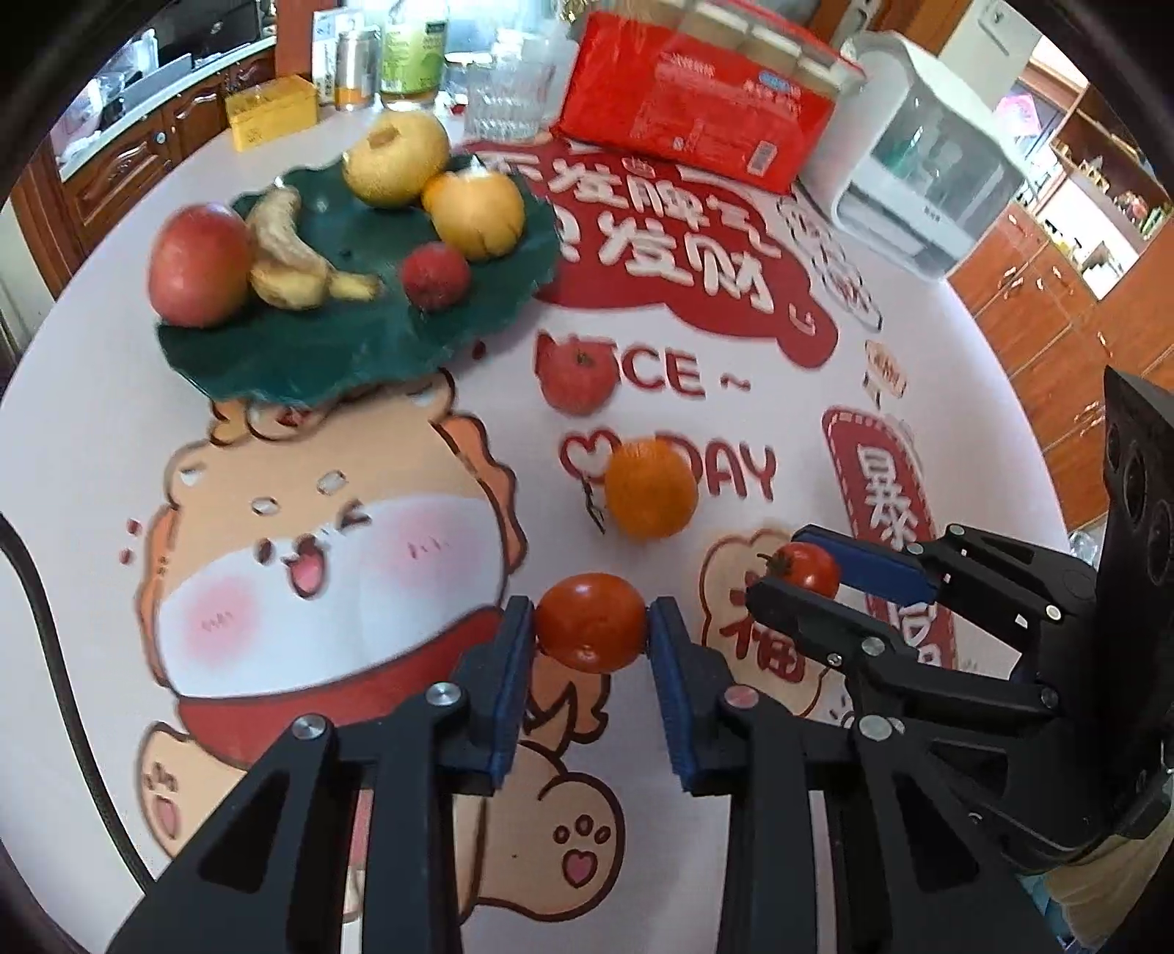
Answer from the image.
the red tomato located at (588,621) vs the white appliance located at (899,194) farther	the white appliance
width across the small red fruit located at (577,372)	4 cm
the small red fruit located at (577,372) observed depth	18 cm
